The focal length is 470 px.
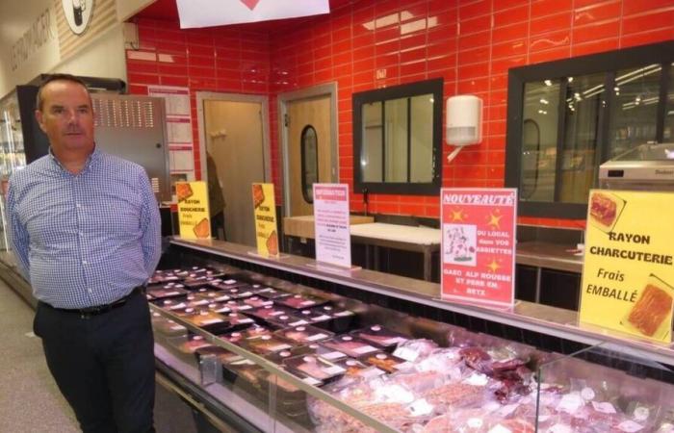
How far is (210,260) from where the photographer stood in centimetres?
300

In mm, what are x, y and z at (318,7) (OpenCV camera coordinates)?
(-91, -1017, 2293)

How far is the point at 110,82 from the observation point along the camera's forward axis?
4.75 meters

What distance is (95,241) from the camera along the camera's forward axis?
1780 mm

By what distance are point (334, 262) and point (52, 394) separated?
101 inches

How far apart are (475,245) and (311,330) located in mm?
792

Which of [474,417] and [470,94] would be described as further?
[470,94]

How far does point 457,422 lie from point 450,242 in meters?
0.53

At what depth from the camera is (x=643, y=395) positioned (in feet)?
3.93

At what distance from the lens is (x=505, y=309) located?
4.68 feet

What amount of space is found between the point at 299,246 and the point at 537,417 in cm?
433

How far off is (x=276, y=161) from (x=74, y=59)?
125 inches

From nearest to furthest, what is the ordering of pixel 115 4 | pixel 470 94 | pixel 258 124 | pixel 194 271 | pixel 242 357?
pixel 242 357
pixel 194 271
pixel 470 94
pixel 115 4
pixel 258 124

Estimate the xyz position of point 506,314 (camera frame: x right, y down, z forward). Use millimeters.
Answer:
(508, 292, 1411)

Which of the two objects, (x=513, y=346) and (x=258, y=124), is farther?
(x=258, y=124)

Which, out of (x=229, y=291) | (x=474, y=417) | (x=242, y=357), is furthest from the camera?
(x=229, y=291)

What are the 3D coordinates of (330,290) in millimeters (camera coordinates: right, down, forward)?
(-29, 336, 2154)

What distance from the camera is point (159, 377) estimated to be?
6.98 feet

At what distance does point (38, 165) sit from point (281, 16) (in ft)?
4.19

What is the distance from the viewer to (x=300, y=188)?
599 cm

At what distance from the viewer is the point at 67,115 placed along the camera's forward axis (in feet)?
5.64

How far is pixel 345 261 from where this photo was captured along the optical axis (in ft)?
6.68

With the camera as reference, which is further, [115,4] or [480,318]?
[115,4]
